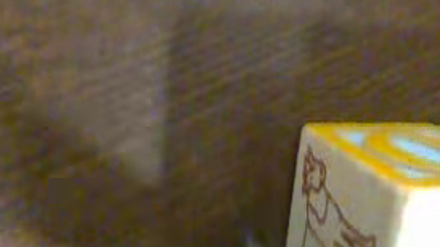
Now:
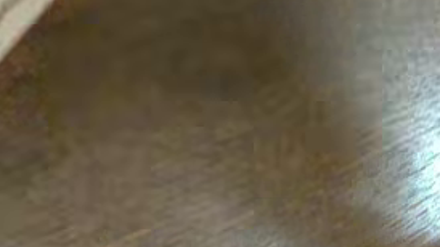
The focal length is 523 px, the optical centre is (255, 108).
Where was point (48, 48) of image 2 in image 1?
out of view
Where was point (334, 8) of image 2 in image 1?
out of view
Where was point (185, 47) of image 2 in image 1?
out of view
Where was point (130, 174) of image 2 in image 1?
out of view
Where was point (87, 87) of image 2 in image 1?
out of view
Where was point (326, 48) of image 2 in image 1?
out of view
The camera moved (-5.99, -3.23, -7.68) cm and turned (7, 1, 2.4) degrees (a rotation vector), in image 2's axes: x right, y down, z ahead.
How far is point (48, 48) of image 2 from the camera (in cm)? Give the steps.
In image 1: out of view, so can't triangulate
Depth ≈ 11.4 cm
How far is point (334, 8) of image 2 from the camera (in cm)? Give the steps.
In image 1: out of view, so can't triangulate
Depth ≈ 14.2 cm
